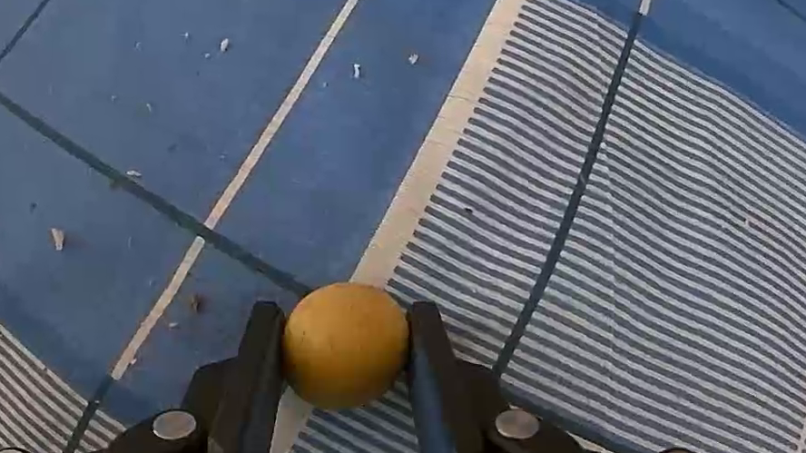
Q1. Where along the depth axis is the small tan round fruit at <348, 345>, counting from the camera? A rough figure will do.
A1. 10 centimetres.

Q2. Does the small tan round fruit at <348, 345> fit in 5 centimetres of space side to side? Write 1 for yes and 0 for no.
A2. 1

